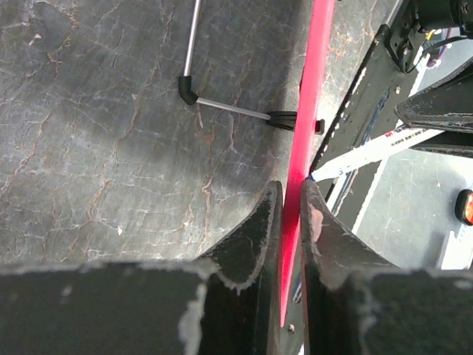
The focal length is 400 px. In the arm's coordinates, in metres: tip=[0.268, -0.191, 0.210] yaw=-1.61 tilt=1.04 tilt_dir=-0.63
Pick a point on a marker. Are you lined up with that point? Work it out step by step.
Marker: pixel (396, 140)
Spot straight below the gripper: (107, 148)
Gap right in the image: about 0.058 m
Gap up in the image: about 0.015 m
Image right, in the arm's axes = (cos(yaw), sin(yaw)) = (cos(-1.61), sin(-1.61)) = (-0.039, -0.999)
Image up, in the arm's axes = (-sin(yaw), cos(yaw)) = (0.999, -0.039)
Move = gap right * image right + gap up * image up = 0.058 * (-0.039, -0.999) + 0.015 * (0.999, -0.039) = (0.013, -0.059) m
New position = tip + move = (0.268, -0.191) + (0.013, -0.059) = (0.281, -0.250) m
Length of the move = sqrt(0.013^2 + (-0.059)^2) = 0.060 m
Lined up (within 0.02 m)? 0.060 >= 0.02, so no
